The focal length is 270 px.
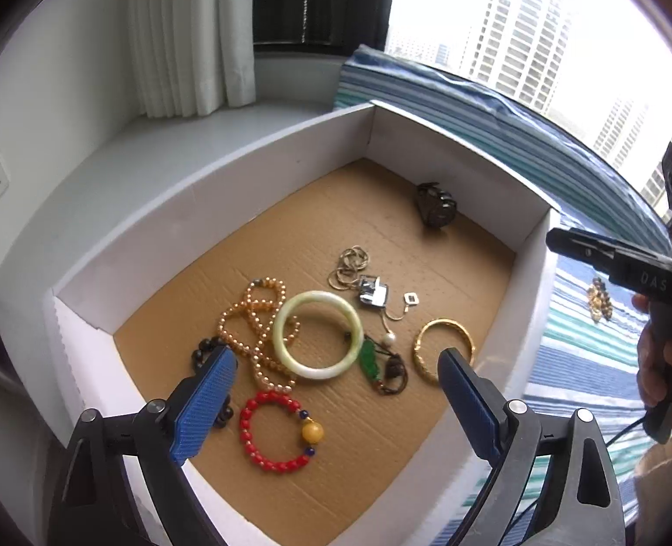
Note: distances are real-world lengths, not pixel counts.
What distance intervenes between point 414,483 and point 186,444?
0.519 ft

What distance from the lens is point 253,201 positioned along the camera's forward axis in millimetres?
295

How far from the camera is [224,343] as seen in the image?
22.0cm

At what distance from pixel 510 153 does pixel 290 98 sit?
1.751 feet

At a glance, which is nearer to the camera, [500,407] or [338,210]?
[500,407]

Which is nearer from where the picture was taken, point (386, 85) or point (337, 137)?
point (337, 137)

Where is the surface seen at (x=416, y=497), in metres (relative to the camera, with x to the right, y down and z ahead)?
(0.050, 0.138, 0.117)

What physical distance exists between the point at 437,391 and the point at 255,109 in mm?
650

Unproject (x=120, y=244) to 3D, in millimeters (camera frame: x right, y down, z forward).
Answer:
(-186, -25, 177)

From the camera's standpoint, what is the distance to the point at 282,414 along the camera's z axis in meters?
0.198

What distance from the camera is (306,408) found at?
20.3cm

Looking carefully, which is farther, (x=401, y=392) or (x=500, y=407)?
(x=401, y=392)

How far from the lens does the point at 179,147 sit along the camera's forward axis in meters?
0.429

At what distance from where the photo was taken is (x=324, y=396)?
0.210 m

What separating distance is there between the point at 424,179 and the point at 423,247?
0.413 ft

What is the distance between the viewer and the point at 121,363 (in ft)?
0.642

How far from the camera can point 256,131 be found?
0.464 meters
